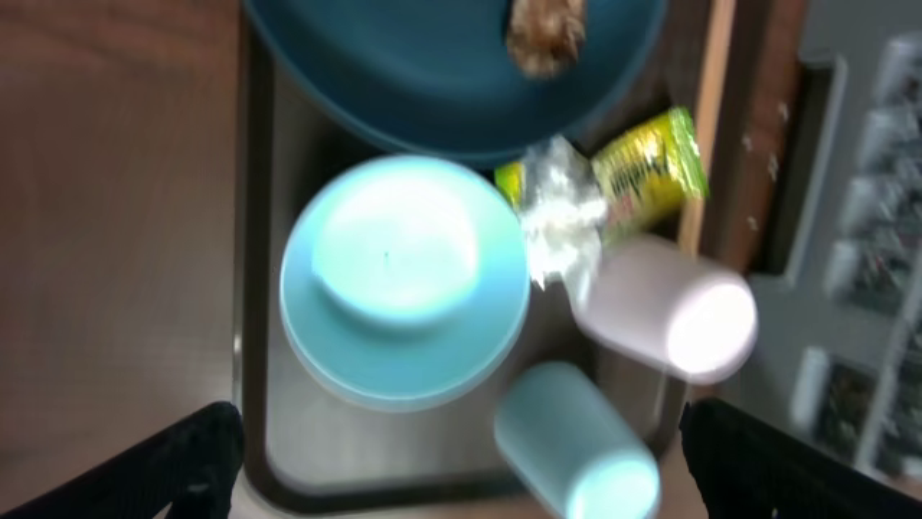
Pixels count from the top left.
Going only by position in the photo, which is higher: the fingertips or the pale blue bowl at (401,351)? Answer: The pale blue bowl at (401,351) is higher in the photo.
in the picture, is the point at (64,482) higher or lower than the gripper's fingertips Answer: The point at (64,482) is lower in the picture.
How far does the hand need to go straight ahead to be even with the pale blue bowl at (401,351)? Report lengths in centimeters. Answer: About 13.5 centimeters, forward only.
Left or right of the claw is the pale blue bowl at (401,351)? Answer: Left!
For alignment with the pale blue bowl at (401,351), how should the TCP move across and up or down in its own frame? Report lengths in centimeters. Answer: It's 3.4 centimeters left and 8.3 centimeters down in the gripper's frame.
